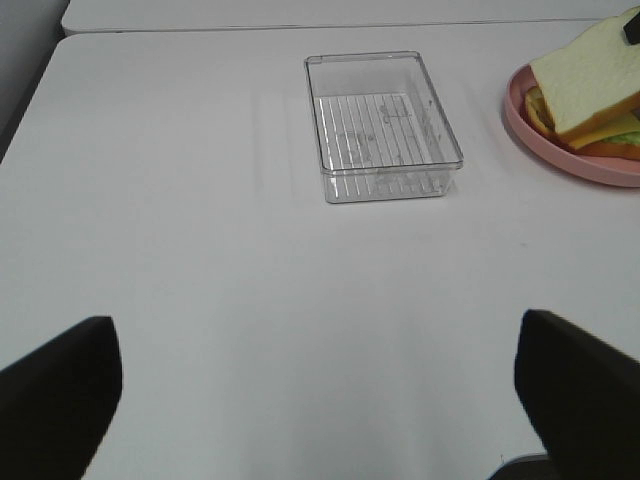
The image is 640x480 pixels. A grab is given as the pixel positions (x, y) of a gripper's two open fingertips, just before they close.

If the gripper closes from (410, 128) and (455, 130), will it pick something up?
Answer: Yes

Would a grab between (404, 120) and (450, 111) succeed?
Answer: Yes

